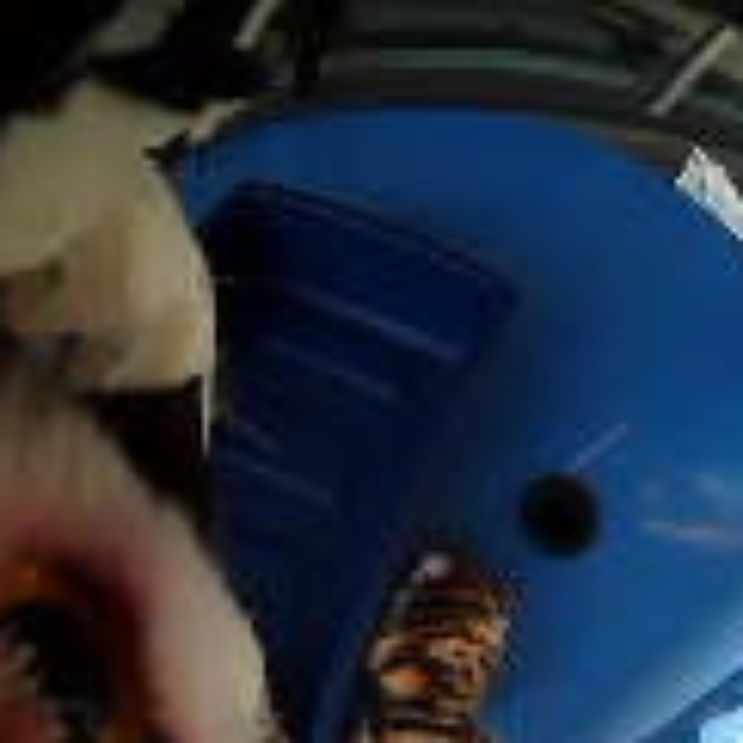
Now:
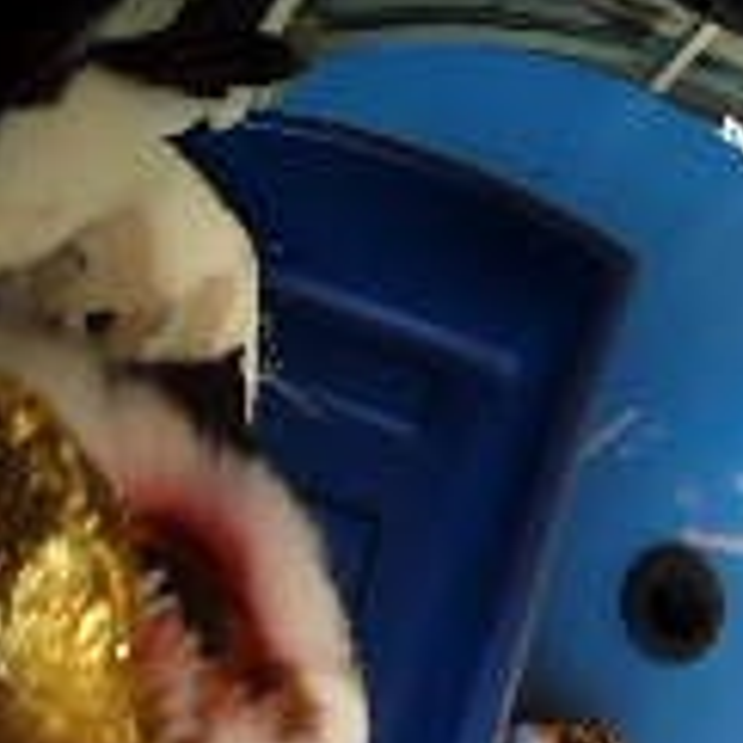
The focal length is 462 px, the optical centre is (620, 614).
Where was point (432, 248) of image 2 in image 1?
[407, 284]
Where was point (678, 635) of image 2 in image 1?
[557, 537]
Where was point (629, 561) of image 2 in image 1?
[528, 484]
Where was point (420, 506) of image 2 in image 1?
[391, 437]
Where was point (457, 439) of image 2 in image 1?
[418, 399]
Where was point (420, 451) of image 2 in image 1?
[395, 405]
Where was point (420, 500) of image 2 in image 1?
[391, 434]
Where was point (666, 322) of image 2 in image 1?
[577, 328]
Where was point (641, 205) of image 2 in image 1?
[572, 242]
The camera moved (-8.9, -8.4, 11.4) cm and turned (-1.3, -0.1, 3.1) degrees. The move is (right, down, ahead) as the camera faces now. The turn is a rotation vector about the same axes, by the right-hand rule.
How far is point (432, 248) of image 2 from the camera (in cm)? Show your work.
Same point in image 1: (407, 284)
Lens distortion: too large to triangulate
Depth by eye ≈ 15.7 cm
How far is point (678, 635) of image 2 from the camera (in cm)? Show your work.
Same point in image 1: (557, 537)
Lens distortion: small
Corrected for the turn = (557, 537) rotated by (1.3, 0.1, -3.1) degrees = (553, 530)
Parallax in x = 553 - 678 = -125 px
Pixels from centre = 553 - 620 = -67 px
Depth = (focal length × move right - pixels from centre × move ahead) / parallax = (462 × (-8.9) - (-67) × 11.4) / (-125) = (-4111.8 - (-763.8)) / (-125) = -3348 / (-125) = 26.8 cm
